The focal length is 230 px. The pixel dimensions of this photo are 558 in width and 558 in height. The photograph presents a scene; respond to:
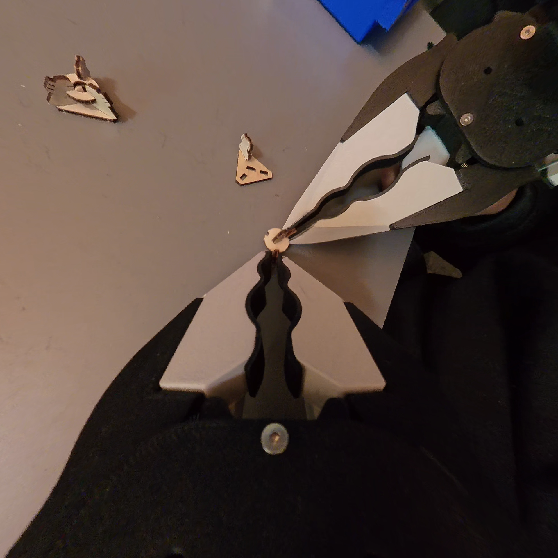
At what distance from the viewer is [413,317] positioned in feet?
0.660

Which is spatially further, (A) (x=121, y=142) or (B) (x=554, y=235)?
(B) (x=554, y=235)

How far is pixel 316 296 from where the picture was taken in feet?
0.322

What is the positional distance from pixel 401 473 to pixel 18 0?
0.287 metres

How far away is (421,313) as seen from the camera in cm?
20.5

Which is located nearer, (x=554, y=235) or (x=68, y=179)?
(x=68, y=179)

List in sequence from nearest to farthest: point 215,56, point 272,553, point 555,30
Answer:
point 272,553
point 555,30
point 215,56

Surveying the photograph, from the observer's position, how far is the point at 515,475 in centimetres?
12.9

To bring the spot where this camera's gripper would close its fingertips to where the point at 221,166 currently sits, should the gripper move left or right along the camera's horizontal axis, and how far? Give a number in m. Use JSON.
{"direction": "left", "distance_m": 0.041}

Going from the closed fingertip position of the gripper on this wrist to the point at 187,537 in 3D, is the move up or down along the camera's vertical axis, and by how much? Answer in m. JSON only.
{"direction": "down", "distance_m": 0.056}

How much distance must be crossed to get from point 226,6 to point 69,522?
1.061 ft

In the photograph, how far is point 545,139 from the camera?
0.114m

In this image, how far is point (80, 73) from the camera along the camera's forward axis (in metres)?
0.129

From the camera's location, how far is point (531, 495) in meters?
0.123

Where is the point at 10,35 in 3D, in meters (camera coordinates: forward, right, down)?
(0.134, -0.154, -0.139)

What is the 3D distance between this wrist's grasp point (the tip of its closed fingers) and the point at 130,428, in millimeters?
115

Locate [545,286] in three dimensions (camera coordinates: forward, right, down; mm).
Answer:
(178, 203, 6)

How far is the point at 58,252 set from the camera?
12.0 centimetres

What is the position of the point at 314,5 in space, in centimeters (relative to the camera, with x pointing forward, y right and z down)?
(25.3, 3.8, -29.6)

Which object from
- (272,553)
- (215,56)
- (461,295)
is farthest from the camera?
(461,295)

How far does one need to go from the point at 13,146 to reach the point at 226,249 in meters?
0.120

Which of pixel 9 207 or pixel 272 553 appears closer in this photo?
pixel 272 553

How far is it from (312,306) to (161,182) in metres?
0.126

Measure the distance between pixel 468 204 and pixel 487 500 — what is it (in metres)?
0.133

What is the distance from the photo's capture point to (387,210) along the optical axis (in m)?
0.137

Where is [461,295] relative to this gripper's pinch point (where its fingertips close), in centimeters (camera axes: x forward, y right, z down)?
(6.3, 16.8, 3.0)

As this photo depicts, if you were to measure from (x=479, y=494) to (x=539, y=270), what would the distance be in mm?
229
